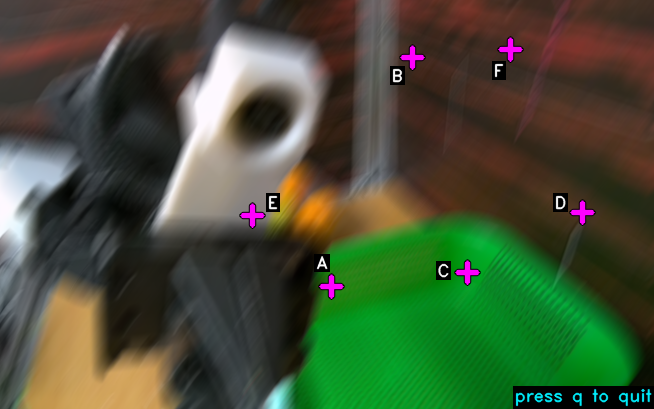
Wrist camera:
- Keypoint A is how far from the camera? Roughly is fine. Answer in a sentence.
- The camera is 52 centimetres from keypoint A.
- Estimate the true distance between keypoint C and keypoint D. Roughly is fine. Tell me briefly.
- Somewhere around 16 centimetres.
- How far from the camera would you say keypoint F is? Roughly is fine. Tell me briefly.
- Approximately 50 centimetres.
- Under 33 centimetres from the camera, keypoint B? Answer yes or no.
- No
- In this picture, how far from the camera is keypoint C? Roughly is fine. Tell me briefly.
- 57 centimetres from the camera.
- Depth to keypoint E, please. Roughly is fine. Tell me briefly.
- 17 centimetres from the camera.
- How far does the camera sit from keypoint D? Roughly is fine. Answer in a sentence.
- It's about 46 centimetres away.
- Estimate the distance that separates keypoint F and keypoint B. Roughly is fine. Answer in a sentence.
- It's about 22 centimetres.
